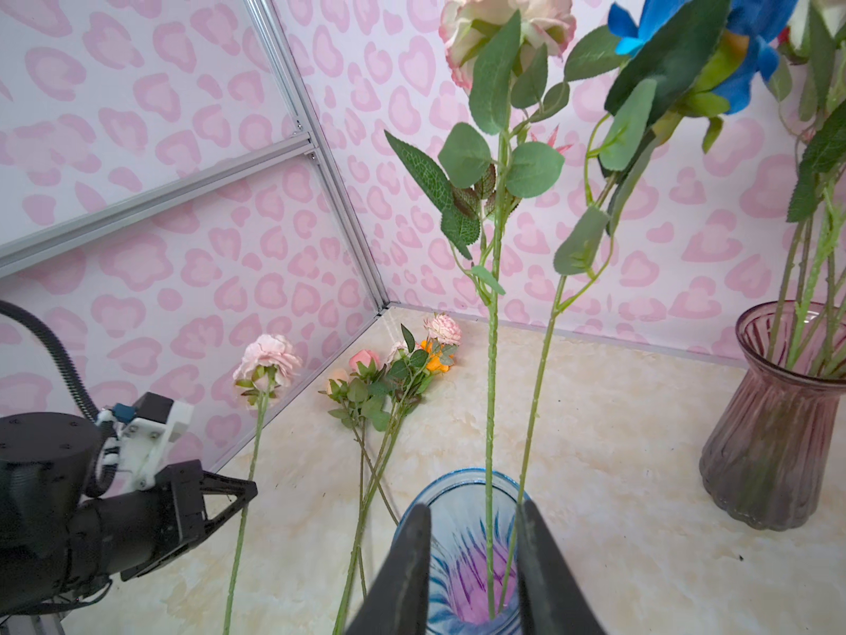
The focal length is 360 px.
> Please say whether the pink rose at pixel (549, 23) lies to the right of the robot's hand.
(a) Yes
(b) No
a
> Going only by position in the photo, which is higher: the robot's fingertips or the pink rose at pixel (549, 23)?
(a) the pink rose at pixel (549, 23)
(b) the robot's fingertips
a
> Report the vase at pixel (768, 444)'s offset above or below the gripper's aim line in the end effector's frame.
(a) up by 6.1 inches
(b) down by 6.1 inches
b
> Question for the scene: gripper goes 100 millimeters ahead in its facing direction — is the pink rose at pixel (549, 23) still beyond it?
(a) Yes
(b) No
a
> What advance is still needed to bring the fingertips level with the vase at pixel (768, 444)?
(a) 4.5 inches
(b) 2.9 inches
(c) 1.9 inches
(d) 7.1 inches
d
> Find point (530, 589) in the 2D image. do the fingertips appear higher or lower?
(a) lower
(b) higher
b
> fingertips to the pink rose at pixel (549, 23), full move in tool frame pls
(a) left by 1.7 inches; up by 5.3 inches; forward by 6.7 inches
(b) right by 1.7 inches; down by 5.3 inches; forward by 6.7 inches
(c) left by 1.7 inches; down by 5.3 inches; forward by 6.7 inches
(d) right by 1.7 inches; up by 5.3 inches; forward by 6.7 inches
d
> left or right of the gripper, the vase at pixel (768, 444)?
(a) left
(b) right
b
